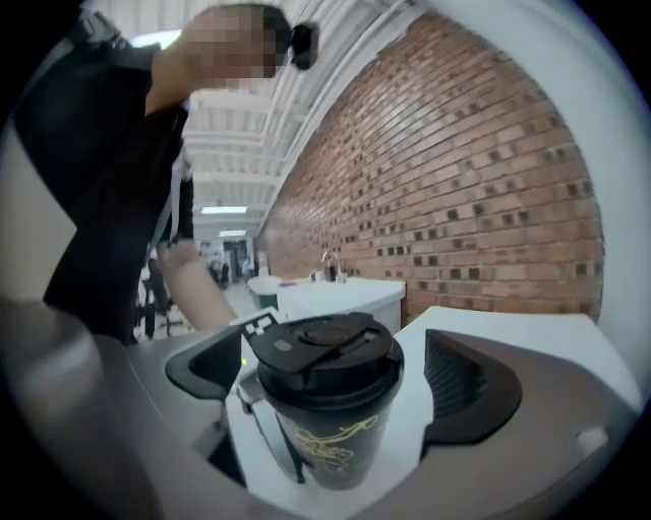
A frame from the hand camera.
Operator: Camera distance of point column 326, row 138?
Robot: 4.2 feet
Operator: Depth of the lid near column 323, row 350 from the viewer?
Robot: 0.2 feet
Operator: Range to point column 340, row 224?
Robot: 4.0 feet
